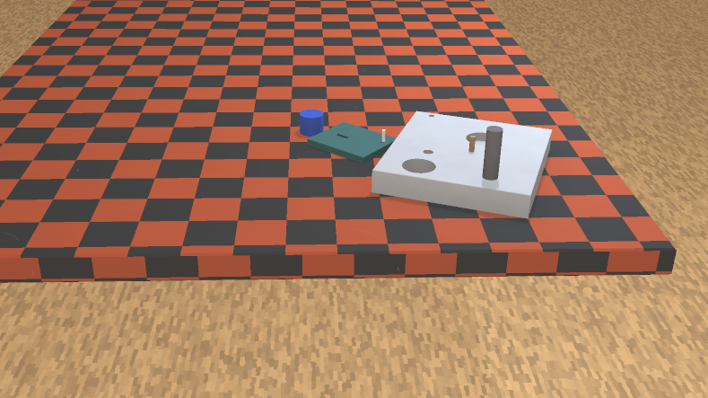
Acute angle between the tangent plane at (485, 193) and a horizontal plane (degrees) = 89 deg
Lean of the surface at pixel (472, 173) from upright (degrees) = 90 deg
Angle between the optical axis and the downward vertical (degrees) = 63 deg
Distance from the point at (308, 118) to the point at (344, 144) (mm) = 62 mm
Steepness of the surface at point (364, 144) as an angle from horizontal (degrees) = 0 deg
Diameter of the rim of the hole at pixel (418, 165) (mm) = 36 mm
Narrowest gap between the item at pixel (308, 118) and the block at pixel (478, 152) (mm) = 104 mm
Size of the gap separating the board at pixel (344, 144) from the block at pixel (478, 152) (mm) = 8 mm
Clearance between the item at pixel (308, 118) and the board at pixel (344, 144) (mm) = 7 mm
